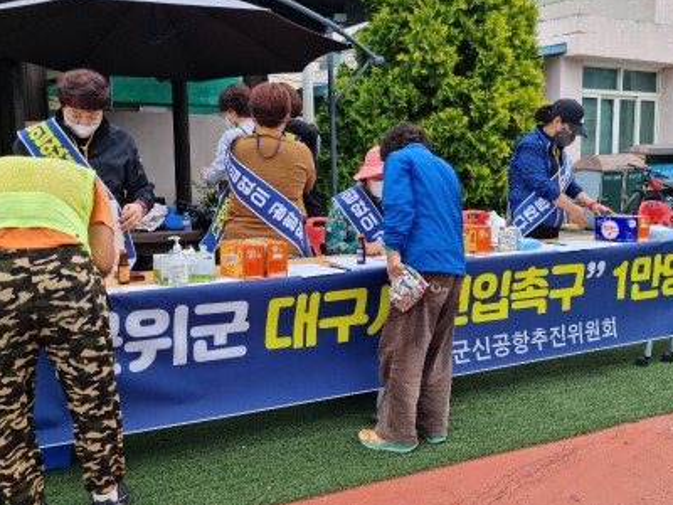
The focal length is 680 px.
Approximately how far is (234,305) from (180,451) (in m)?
0.78

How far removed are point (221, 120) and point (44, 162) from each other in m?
7.16

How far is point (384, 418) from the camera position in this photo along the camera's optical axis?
3.35m

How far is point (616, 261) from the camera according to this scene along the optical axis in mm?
4313

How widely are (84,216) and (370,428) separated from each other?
1.88 m

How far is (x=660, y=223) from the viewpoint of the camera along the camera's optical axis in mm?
5129

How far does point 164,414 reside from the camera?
3.15 m

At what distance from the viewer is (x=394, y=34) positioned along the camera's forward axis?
6.32 metres

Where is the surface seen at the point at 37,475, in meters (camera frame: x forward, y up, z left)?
(2.51, -0.81, 1.09)

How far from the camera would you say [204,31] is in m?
5.09

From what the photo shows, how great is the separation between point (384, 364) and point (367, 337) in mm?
311

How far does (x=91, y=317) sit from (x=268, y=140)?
5.18 ft

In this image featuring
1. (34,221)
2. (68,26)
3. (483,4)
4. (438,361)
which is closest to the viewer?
(34,221)

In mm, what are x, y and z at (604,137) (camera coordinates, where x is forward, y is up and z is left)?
(12911, 2213, -5147)

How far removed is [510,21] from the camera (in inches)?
247

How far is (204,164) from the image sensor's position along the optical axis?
930 cm

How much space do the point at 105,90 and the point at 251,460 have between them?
1.81 metres

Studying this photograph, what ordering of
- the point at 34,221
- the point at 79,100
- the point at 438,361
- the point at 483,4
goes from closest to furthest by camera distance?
the point at 34,221
the point at 79,100
the point at 438,361
the point at 483,4

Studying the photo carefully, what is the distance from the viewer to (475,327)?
12.8 ft

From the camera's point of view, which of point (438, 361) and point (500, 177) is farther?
point (500, 177)

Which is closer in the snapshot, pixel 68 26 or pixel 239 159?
pixel 239 159

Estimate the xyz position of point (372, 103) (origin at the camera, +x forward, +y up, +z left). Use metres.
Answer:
(6.58, 1.45, -0.35)

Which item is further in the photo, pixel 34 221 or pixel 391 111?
pixel 391 111
